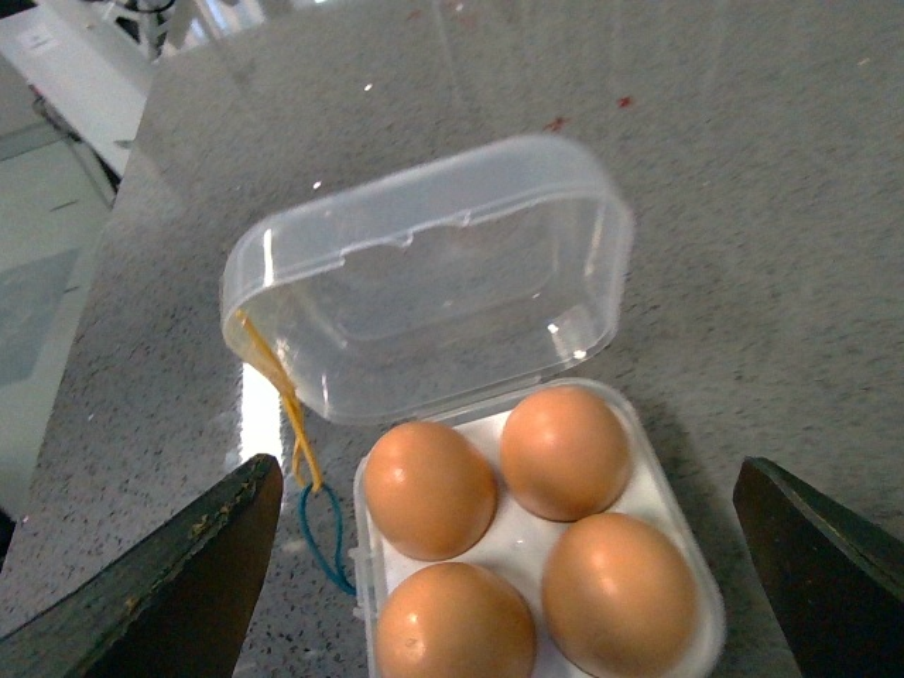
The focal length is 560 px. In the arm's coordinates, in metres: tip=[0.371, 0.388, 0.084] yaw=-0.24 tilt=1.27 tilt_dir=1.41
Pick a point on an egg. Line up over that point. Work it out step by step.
Egg: at (454, 620)
Where the gripper would land: (540, 598)
Offset right in the picture ≈ -0.021 m
Offset up in the picture ≈ -0.008 m
Picture right, in the arm's axes = (cos(yaw), sin(yaw)) = (cos(-0.24), sin(-0.24)) = (0.971, -0.238)
Picture up, in the arm's axes = (-sin(yaw), cos(yaw)) = (0.238, 0.971)
Move = offset right × picture right + offset up × picture up = -0.021 × (0.971, -0.238) + (-0.008) × (0.238, 0.971) = (-0.022, -0.003) m
New position = tip + move = (0.371, 0.388) + (-0.022, -0.003) = (0.349, 0.385) m
Length of the move = √((-0.022)² + (-0.003)²) = 0.022 m
Lined up to begin with (within 0.02 m)? 0.022 ≥ 0.02, so no
